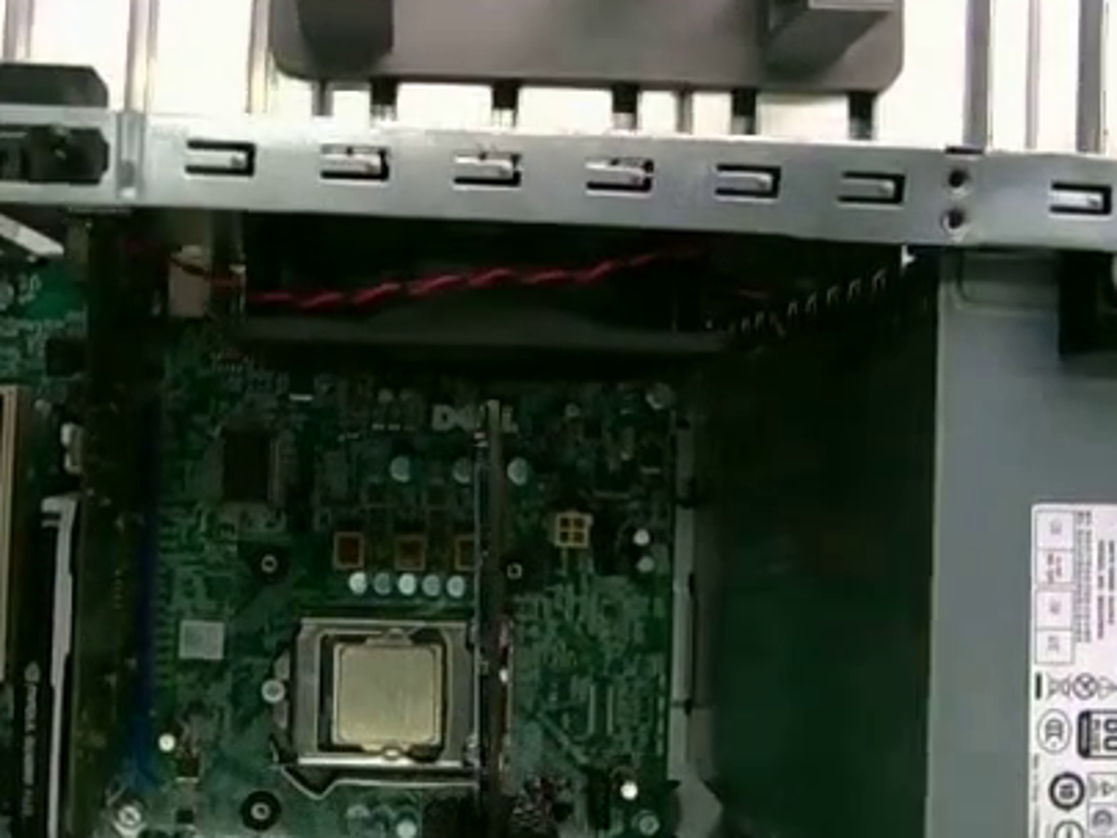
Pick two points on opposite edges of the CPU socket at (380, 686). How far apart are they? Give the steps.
Actual size: about 4.5 cm
Opposite edges: (380, 621), (380, 770)
Apparent size = 770 - 621 = 149 px
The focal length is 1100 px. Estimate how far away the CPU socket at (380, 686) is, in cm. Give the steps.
Distance from the camera = focal length * actual size / apparent size = 1100 * 4.5 / 149 = 33.2 cm
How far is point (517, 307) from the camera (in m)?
0.195
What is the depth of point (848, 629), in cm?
23.5
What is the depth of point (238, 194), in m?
0.180
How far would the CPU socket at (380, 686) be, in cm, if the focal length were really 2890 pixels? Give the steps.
Distance from the camera = focal length * actual size / apparent size = 2890 * 4.5 / 149 = 87.3 cm
